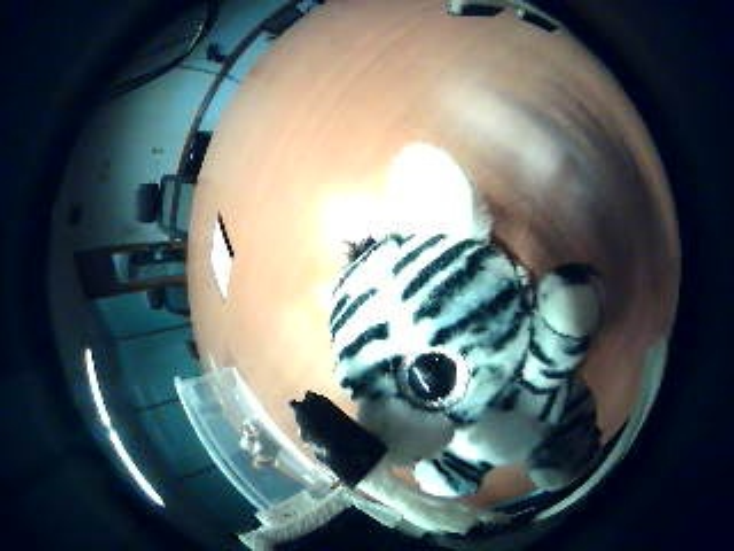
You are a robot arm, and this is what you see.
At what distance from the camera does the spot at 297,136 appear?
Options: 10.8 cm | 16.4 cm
16.4 cm
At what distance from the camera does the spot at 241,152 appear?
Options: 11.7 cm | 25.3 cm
25.3 cm
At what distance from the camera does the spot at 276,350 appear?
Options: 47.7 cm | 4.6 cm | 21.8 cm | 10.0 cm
21.8 cm
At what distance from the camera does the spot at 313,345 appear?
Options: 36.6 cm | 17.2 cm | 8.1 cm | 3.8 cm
17.2 cm
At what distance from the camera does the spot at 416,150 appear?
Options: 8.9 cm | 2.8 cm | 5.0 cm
5.0 cm
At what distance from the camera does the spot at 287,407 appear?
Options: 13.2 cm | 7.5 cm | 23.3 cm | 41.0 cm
23.3 cm
